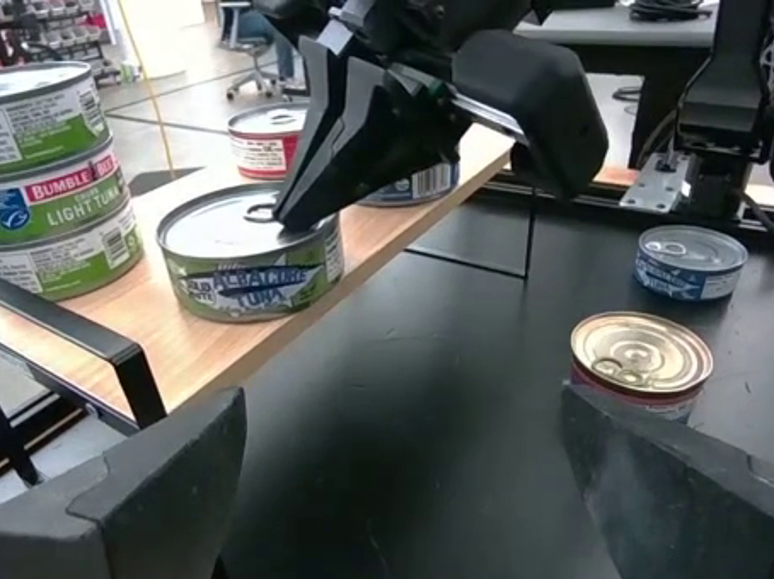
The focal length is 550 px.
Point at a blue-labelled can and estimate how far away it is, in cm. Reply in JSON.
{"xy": [437, 188], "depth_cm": 33.6}
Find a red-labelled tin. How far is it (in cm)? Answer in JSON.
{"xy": [266, 128], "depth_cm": 39.0}
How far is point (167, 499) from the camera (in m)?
0.072
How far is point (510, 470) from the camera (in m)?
0.350
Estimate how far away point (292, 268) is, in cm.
23.8
